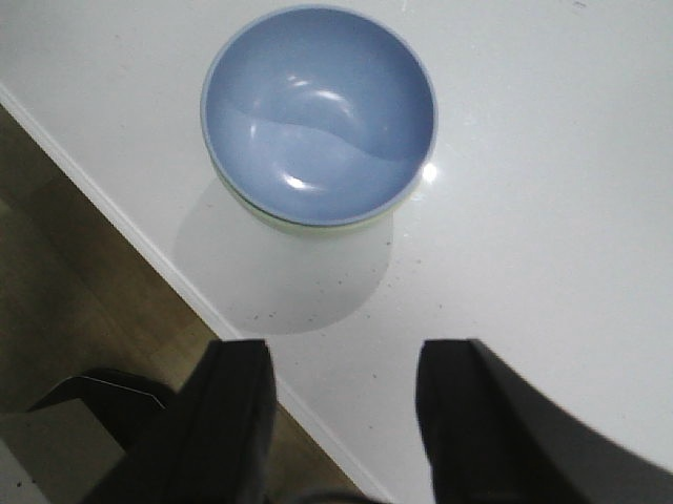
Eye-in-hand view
<question>Of the two, the green bowl @ (282, 223) and the blue bowl @ (318, 111), which one is farther back?
A: the green bowl
B: the blue bowl</question>
<answer>B</answer>
<question>Estimate the camera's range to the point at (446, 477).
A: 90 millimeters
B: 180 millimeters</question>
<answer>A</answer>
<question>Given the point at (621, 173) and the point at (383, 61), return the one closer to the camera.
A: the point at (621, 173)
B: the point at (383, 61)</question>
<answer>B</answer>
